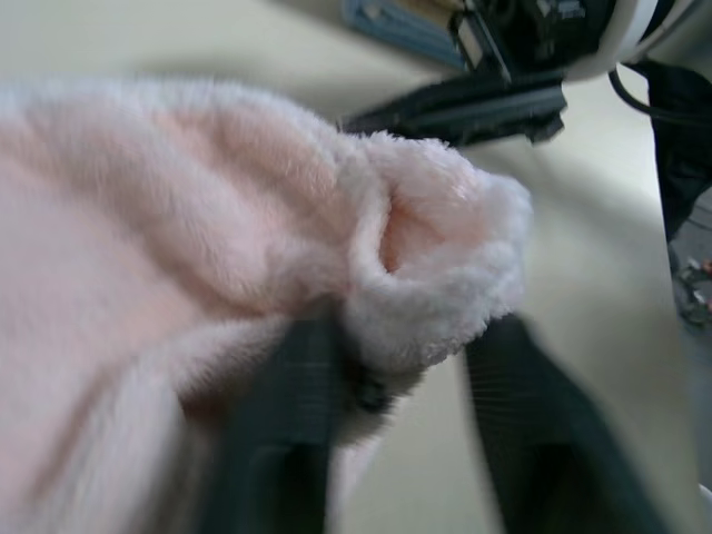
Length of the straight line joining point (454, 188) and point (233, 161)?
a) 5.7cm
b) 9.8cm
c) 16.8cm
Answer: a) 5.7cm
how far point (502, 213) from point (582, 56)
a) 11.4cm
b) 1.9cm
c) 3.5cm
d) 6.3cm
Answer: a) 11.4cm
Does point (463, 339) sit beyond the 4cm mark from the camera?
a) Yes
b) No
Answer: a) Yes
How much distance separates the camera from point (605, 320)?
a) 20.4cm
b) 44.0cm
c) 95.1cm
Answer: a) 20.4cm
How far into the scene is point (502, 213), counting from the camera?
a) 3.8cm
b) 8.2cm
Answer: b) 8.2cm
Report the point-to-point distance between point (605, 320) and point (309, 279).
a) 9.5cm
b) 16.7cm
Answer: b) 16.7cm
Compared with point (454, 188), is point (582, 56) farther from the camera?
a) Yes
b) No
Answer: a) Yes
